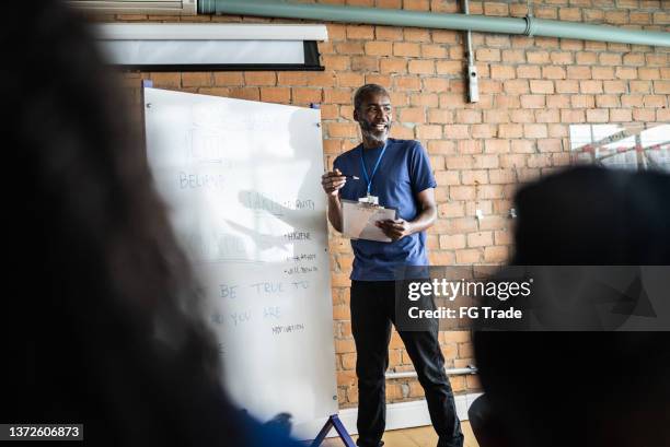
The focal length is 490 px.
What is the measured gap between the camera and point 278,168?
2471 millimetres

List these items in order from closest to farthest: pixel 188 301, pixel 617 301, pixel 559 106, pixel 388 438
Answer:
pixel 188 301 → pixel 617 301 → pixel 388 438 → pixel 559 106

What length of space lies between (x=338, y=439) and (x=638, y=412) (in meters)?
2.35

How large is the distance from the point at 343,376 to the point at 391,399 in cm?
33

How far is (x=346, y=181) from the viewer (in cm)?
238

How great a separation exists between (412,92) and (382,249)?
1.25 m

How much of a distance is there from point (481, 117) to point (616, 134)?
0.90m

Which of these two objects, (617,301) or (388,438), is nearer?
(617,301)

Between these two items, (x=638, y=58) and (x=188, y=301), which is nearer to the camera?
(x=188, y=301)

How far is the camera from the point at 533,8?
10.7 ft

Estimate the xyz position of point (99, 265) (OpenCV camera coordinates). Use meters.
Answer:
(-0.10, 0.02, 0.21)

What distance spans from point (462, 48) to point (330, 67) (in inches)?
35.3

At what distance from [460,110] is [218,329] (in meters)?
3.06

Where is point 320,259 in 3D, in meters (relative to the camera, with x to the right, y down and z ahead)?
(-0.08, 0.19, 2.52)

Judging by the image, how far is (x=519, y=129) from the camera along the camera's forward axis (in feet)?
10.5

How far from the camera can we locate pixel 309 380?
246 centimetres

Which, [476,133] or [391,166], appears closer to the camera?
[391,166]

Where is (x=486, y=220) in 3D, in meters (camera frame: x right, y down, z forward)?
(0.96, -0.02, 3.11)

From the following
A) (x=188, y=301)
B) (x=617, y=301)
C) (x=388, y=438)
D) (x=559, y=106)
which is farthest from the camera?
(x=559, y=106)

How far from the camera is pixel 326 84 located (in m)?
2.90

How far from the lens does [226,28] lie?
275cm

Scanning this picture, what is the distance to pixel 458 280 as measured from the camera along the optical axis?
262 cm

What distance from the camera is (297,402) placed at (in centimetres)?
242
